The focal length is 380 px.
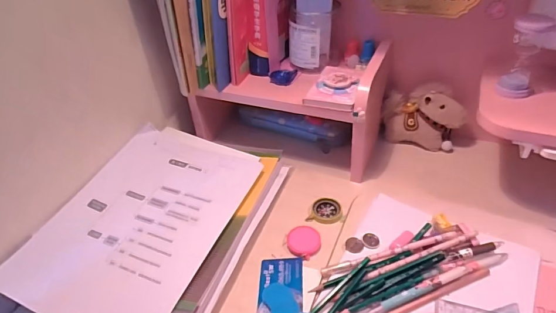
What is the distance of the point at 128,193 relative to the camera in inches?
20.88

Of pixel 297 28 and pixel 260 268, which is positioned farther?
pixel 297 28

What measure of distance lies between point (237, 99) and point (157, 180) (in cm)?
18.1

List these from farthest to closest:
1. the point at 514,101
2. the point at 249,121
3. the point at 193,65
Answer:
1. the point at 249,121
2. the point at 193,65
3. the point at 514,101

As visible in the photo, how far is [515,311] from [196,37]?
21.25 inches

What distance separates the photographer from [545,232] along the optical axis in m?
0.501

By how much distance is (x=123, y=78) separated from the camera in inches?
22.47

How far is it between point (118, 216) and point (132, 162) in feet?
0.324

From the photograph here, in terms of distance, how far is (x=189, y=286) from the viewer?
0.430 metres

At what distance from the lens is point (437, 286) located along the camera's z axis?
17.24 inches

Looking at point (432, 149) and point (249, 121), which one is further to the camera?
point (249, 121)

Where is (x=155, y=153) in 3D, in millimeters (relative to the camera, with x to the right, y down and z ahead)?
(-190, -4, 586)

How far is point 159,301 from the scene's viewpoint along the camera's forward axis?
41.1cm

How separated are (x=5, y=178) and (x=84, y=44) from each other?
0.637 feet

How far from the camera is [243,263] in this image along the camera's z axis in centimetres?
49.5

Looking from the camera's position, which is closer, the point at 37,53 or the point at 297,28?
the point at 37,53

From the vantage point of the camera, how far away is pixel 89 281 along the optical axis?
0.431 metres

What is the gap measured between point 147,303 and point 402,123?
481 mm

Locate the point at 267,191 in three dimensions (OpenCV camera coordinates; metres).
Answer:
(-0.015, 0.051, 0.556)

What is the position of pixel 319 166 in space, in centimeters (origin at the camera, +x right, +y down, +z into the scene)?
(7.5, 1.8, 67.6)

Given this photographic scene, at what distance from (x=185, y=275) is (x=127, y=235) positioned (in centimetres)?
10.4

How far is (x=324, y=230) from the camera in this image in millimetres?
532

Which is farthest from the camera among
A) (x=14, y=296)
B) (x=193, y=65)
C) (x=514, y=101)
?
(x=193, y=65)
